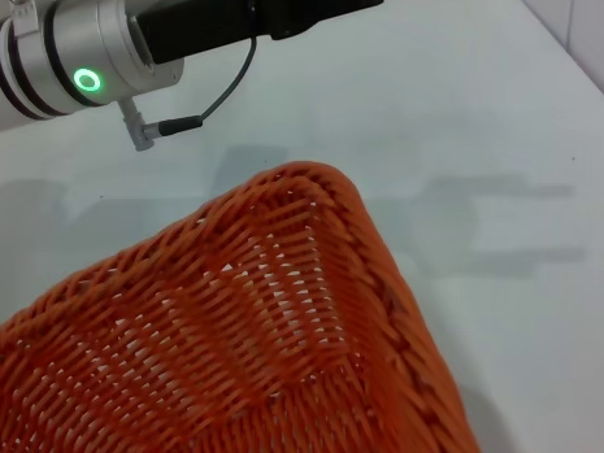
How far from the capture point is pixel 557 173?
0.51 m

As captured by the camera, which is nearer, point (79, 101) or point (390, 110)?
point (79, 101)

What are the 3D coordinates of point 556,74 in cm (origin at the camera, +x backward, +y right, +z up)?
(-60.2, 19.1, 11.4)

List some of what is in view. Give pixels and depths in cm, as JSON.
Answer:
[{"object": "orange basket", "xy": [194, 393], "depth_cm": 38.1}]

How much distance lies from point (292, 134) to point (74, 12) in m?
0.23

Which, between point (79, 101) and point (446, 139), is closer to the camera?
point (79, 101)

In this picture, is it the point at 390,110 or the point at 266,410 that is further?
the point at 390,110

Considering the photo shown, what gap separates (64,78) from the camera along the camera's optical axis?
15.27 inches

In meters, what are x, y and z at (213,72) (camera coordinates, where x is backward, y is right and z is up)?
(-0.671, -0.075, 0.131)

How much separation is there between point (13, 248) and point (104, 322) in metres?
0.20

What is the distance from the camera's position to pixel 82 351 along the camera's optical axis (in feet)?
1.14

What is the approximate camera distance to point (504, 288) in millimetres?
437

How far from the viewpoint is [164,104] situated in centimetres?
63.8

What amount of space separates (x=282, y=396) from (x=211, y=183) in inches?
7.81

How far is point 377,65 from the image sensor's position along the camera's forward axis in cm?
64.6

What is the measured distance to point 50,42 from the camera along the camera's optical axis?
1.255 feet

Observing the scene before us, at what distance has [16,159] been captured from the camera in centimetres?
60.1

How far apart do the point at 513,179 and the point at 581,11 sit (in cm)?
15.8
